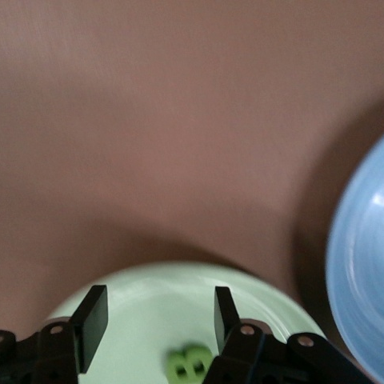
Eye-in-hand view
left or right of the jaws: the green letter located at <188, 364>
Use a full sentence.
Compared with the jaws, the green letter located at <188, 364> is off to the right.

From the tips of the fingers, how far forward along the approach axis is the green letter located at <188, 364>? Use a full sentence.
Depth-wise, along the approach, the green letter located at <188, 364> lies in front of the fingers by 2.6cm.

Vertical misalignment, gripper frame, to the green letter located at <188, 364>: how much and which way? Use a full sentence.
The end-effector-frame vertical offset from the gripper line to the green letter located at <188, 364> comes out to 4.7cm down.

